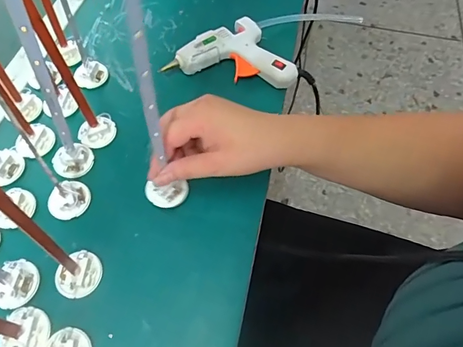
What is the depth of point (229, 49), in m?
0.466
